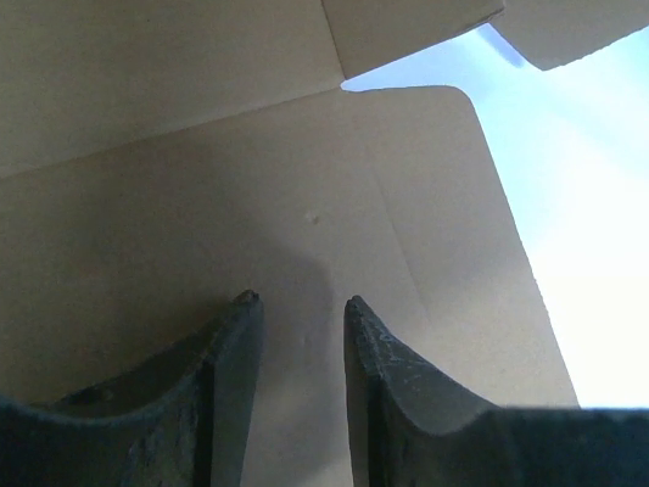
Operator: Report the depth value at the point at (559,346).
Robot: Somewhere near 22.0 cm.
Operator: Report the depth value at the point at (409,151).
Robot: Somewhere near 19.5 cm.
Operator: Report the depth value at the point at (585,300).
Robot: Somewhere near 23.3 cm.
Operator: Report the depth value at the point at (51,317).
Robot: Somewhere near 13.2 cm.
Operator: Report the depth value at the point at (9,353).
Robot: Somewhere near 12.6 cm.
